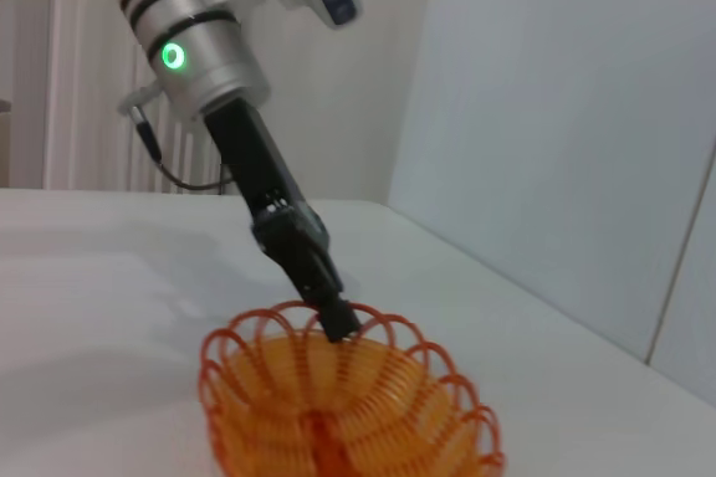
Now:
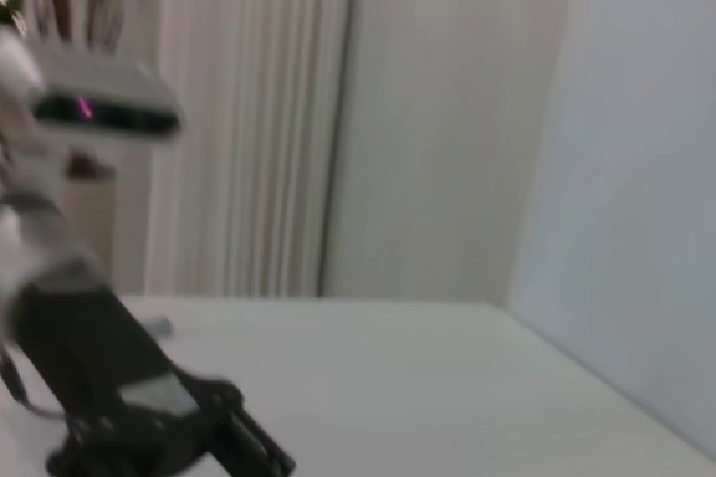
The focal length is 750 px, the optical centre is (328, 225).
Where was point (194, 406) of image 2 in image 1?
moved
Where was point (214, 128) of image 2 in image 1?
[110, 52]
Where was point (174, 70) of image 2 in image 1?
out of view
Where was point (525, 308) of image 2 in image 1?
[406, 203]
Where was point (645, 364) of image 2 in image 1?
[499, 236]
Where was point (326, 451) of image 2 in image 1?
[240, 296]
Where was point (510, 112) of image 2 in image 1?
[398, 39]
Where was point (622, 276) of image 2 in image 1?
[483, 166]
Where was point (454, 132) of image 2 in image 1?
[347, 58]
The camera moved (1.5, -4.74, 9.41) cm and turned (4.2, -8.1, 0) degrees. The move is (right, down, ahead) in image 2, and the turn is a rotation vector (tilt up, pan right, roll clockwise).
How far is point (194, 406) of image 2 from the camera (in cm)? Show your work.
Same point in image 1: it moved, so can't triangulate
Estimated depth ≈ 32.7 cm
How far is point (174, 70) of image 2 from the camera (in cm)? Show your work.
Same point in image 1: out of view, so can't triangulate
Estimated depth ≈ 172.3 cm
